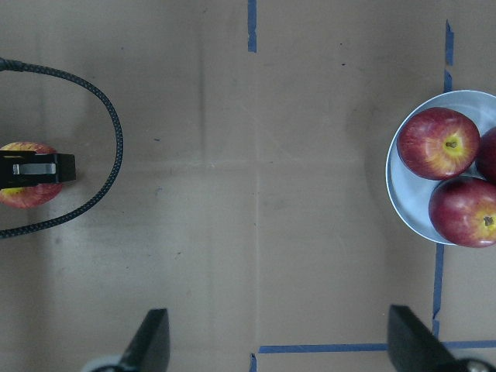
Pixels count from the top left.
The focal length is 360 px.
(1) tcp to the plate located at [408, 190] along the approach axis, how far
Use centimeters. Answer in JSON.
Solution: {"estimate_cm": 27.9}
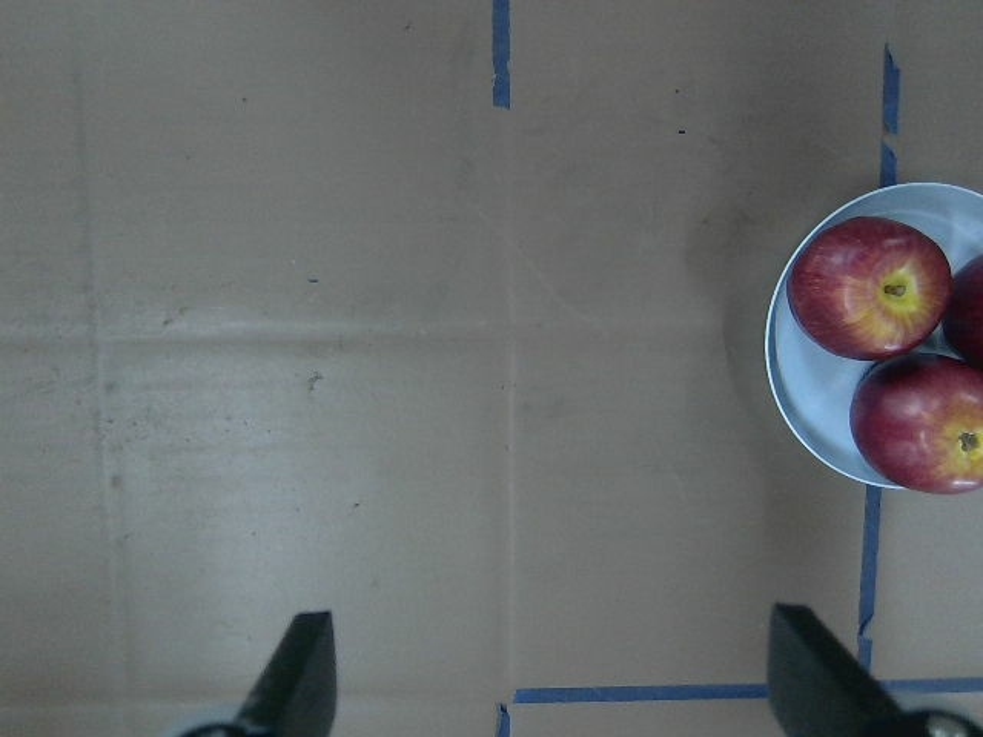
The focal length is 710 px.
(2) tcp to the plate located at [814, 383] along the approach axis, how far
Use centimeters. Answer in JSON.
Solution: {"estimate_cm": 28.0}
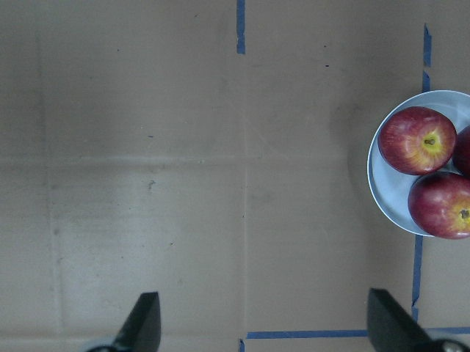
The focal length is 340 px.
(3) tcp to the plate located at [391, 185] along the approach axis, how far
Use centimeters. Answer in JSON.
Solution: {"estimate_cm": 27.8}
